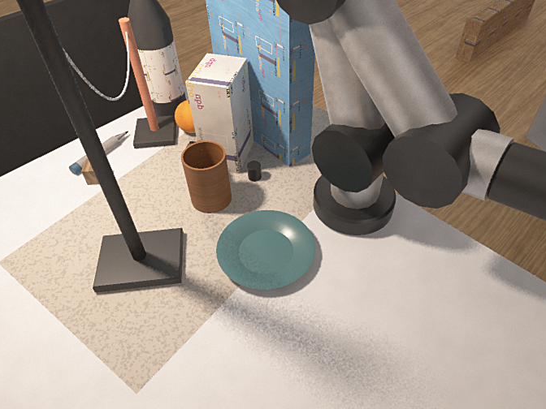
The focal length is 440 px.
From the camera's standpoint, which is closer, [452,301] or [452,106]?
[452,106]

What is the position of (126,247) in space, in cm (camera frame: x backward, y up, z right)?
(-65.8, -6.5, -21.9)

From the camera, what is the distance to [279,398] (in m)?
0.518

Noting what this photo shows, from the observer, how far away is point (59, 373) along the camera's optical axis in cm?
54.8

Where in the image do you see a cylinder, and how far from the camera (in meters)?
[254, 170], 0.748 meters

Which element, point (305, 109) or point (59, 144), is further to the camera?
point (59, 144)

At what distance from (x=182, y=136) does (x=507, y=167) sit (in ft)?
1.933

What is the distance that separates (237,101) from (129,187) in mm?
243

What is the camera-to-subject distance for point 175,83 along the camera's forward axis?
2.804 feet

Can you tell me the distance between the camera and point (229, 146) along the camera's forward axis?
2.427 feet

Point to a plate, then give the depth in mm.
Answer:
(266, 249), 662 mm

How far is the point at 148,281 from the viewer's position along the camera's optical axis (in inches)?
24.34

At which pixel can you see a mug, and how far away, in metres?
(207, 181), 0.667 metres

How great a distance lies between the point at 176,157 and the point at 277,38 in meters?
0.303

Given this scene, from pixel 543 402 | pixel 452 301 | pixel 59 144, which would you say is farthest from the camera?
pixel 59 144

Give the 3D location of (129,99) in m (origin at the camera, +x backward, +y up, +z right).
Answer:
(-1.197, 0.285, -0.389)

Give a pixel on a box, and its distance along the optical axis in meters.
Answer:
(223, 105), 0.681 meters

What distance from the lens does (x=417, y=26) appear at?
2.621 m

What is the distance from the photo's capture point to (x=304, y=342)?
565 mm

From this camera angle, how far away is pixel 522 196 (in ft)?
1.511

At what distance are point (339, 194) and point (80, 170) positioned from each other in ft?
1.521
